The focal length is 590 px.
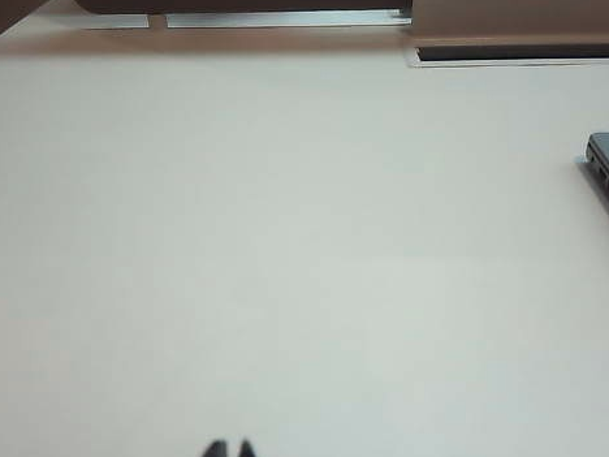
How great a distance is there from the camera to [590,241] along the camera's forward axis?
365 mm

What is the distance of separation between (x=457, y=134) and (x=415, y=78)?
131 millimetres

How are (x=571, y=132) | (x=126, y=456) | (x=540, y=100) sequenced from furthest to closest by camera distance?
(x=540, y=100) > (x=571, y=132) > (x=126, y=456)

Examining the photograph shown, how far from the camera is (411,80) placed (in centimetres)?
59.4

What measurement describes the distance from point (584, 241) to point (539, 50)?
1.216 ft

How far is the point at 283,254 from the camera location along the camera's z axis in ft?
1.181

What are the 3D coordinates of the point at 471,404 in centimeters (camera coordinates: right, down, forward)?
(7.4, 7.8, 26.6)

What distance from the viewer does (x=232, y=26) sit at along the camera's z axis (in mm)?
765

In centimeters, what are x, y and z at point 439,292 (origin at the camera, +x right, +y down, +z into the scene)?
(7.4, 3.5, 32.8)

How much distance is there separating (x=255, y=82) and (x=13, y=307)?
13.84 inches

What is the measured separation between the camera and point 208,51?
68.6cm

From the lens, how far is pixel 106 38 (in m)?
0.736

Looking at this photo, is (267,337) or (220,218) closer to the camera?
(267,337)

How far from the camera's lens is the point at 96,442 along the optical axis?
25.4cm

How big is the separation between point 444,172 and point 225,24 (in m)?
0.457

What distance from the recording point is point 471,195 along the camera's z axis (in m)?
0.411

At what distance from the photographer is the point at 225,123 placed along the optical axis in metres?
0.521

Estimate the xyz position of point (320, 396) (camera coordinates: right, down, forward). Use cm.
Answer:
(0.7, 7.7, 27.1)

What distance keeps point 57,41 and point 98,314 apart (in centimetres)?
53.5

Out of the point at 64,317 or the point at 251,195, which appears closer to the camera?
the point at 64,317

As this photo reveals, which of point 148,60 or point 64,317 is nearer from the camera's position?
point 64,317

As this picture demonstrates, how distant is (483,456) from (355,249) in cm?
14.9

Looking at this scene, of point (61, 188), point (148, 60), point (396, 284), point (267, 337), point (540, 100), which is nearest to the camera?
point (267, 337)
